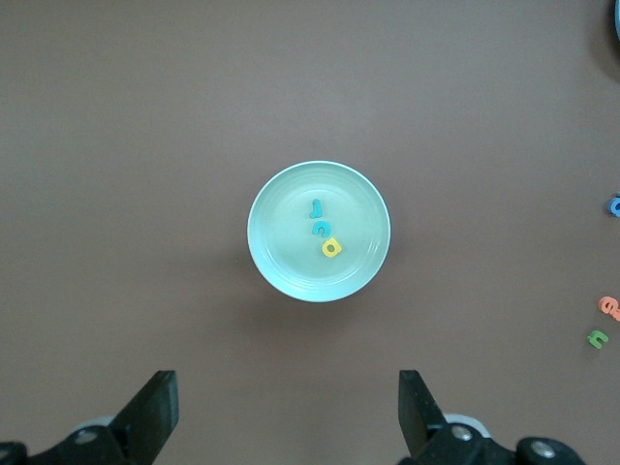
> Can you tell me the distance from the gripper's fingers to the blue plate at 287,236?
38.3 centimetres
